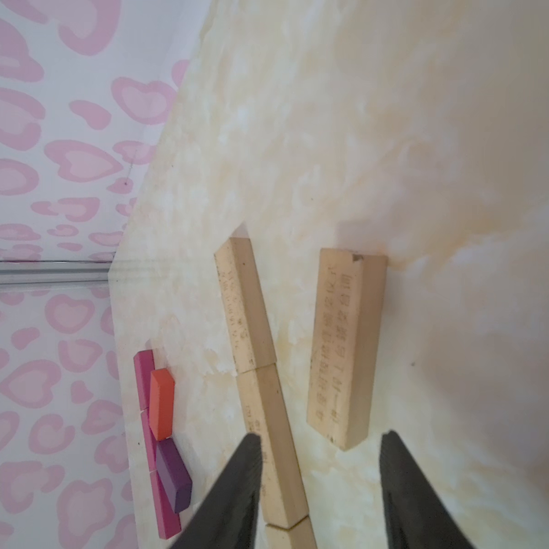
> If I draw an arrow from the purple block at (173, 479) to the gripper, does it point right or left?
Right.
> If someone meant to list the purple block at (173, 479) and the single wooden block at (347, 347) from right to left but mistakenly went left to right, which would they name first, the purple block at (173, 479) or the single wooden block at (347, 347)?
The purple block.
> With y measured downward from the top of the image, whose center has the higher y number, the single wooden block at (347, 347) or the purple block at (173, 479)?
The purple block.
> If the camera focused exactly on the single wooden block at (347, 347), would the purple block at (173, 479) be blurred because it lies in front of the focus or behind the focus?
Behind the focus.
